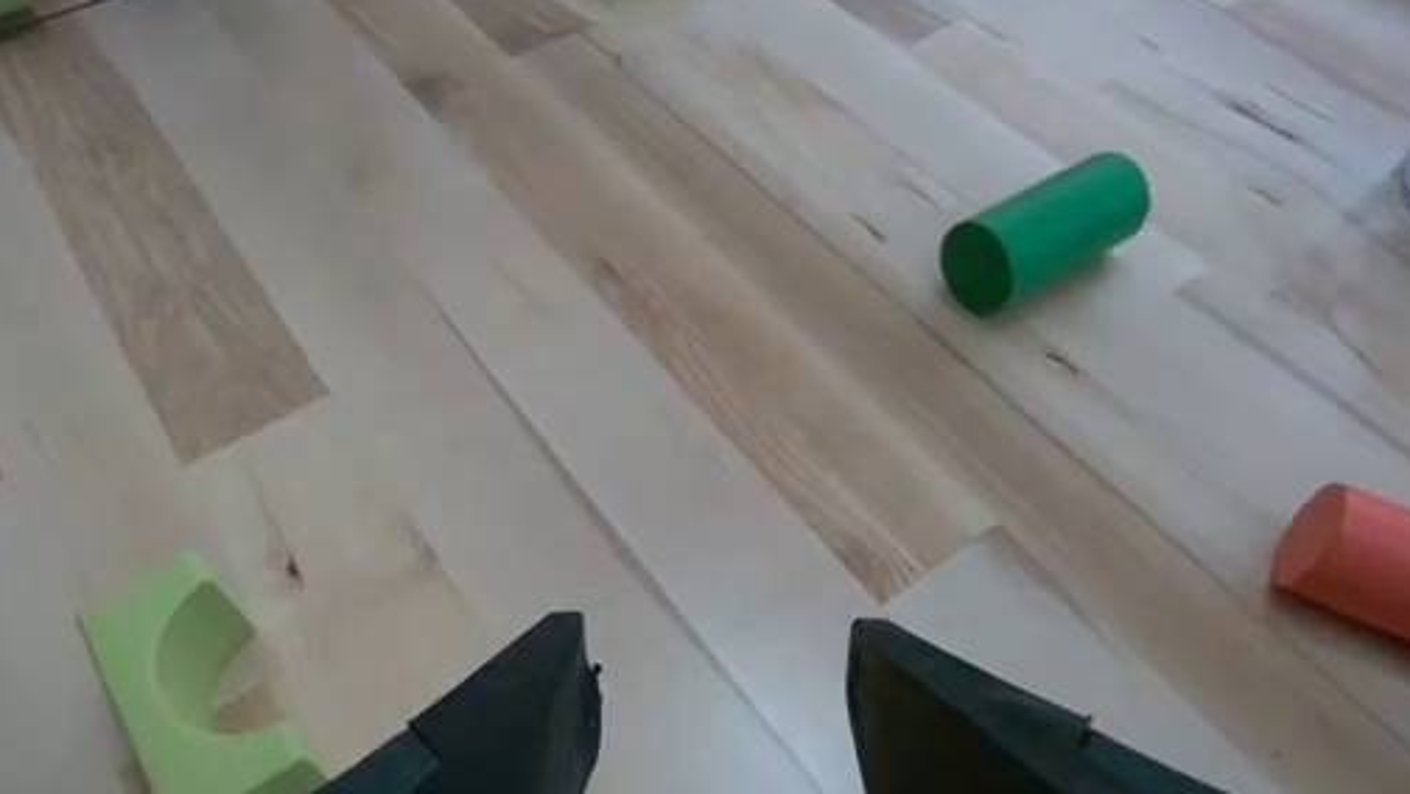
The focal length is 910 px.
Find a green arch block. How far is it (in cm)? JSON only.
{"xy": [169, 630], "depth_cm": 20.1}
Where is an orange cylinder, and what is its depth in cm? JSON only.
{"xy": [1408, 574], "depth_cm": 21.0}
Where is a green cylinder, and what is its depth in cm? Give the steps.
Pixel: (1016, 250)
Edges: (948, 284), (1145, 183)
Span in the image = √((1145 - 948)² + (284 - 183)²) = 221 px
Real span ≈ 6.7 cm
Distance from the camera = focal length × real span / span in the image = 910 × 6.7 / 221 = 27.6 cm
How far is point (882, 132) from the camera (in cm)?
33.4
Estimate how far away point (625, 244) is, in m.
0.304
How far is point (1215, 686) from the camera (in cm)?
22.1
